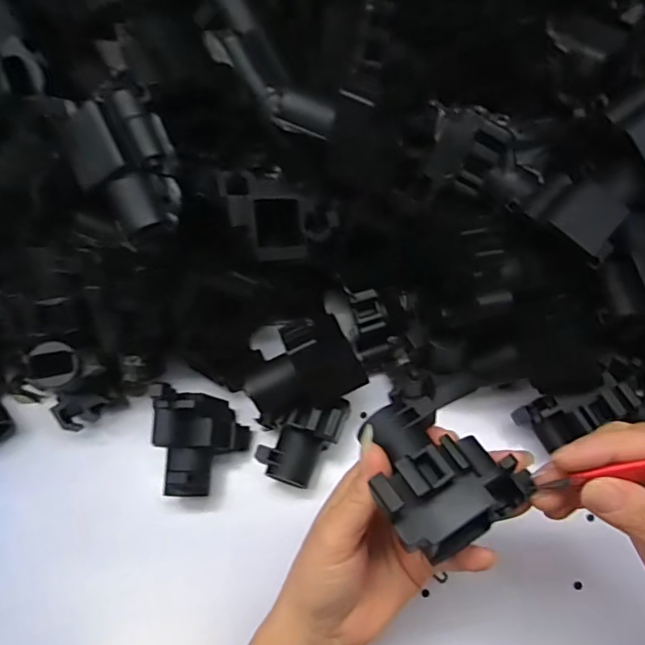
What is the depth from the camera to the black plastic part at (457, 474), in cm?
24.0
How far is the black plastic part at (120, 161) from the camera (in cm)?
30.9
